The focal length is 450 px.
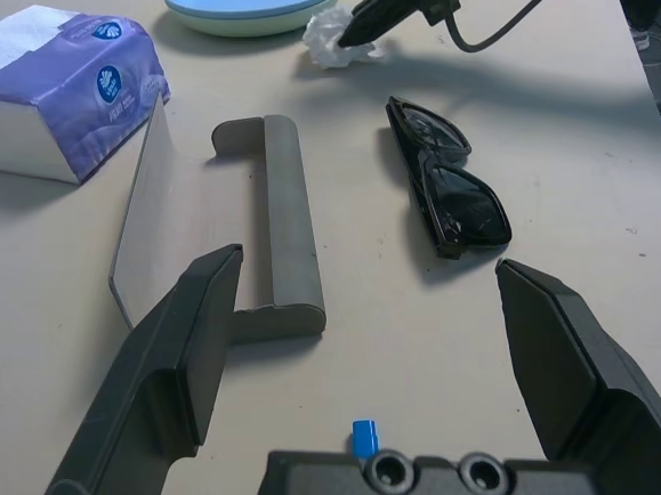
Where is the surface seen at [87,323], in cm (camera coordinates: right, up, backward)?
(-12.6, -3.9, -23.2)

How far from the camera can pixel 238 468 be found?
7.13 inches

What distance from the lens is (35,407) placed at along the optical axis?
203mm

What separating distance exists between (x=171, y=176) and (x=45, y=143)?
78 millimetres

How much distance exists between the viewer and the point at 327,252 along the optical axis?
10.10 inches

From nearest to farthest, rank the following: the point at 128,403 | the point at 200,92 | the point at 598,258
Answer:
the point at 128,403 < the point at 598,258 < the point at 200,92

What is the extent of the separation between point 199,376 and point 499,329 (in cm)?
16.9

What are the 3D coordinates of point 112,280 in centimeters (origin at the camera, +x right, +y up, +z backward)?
(-8.5, -1.3, -17.4)

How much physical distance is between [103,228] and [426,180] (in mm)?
200

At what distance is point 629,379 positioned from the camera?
79mm

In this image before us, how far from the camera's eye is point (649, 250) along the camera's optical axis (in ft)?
0.815

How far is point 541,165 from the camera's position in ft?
0.992

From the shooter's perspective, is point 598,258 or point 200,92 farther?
point 200,92

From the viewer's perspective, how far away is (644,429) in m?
0.074

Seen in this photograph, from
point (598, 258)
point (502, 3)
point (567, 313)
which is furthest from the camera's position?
point (502, 3)

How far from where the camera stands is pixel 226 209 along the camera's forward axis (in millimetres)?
283

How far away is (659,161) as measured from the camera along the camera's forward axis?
0.987ft

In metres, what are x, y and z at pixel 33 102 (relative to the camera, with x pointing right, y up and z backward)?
(-0.175, 0.086, -0.262)

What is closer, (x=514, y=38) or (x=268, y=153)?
(x=268, y=153)

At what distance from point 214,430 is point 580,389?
0.154 m

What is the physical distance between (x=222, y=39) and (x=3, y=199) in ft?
0.866

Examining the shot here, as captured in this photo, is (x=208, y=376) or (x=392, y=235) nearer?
(x=208, y=376)
